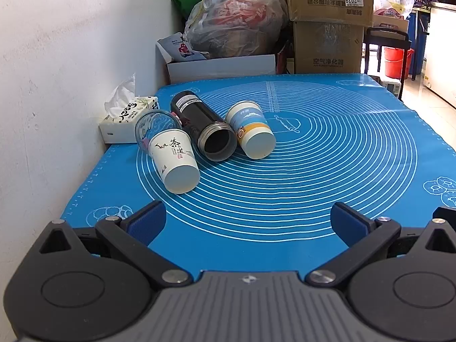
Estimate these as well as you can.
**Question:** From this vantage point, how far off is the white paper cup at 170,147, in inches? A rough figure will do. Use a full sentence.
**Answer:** The white paper cup at 170,147 sits 13 in from the camera.

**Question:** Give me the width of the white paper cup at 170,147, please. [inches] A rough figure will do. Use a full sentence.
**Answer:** For the white paper cup at 170,147, the width is 2 in.

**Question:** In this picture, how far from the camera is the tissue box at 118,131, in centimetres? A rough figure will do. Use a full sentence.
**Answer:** The distance from the camera to the tissue box at 118,131 is 45 cm.

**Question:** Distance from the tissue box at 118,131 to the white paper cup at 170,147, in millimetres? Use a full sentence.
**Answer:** The distance of the white paper cup at 170,147 from the tissue box at 118,131 is about 195 mm.

